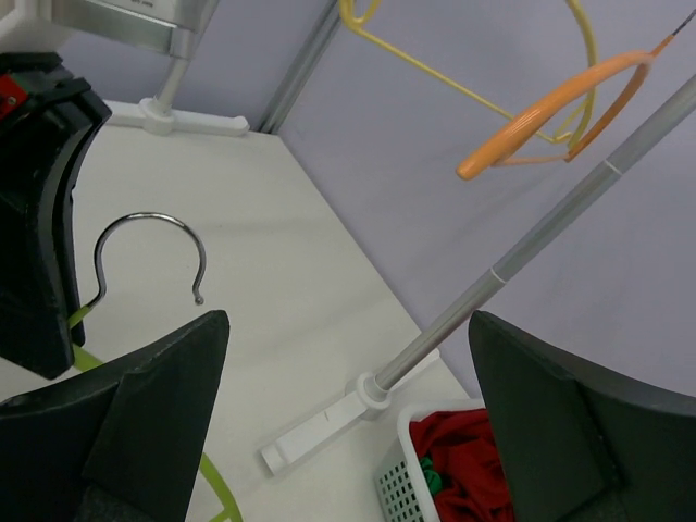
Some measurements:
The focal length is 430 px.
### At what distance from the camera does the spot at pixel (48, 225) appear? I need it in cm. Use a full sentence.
From where the picture was taken, the spot at pixel (48, 225) is about 16.2 cm away.

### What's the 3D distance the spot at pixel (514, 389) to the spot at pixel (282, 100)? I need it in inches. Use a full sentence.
The actual distance between the spot at pixel (514, 389) and the spot at pixel (282, 100) is close to 34.3 in.

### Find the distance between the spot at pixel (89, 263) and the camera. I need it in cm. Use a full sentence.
Looking through the camera, the spot at pixel (89, 263) is about 45.9 cm away.

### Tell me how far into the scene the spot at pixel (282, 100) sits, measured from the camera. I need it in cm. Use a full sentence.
The distance from the camera to the spot at pixel (282, 100) is 87.6 cm.

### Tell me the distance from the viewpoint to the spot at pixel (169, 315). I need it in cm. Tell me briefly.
The depth of the spot at pixel (169, 315) is 47.7 cm.

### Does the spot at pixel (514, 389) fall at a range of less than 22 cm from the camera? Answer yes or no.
yes

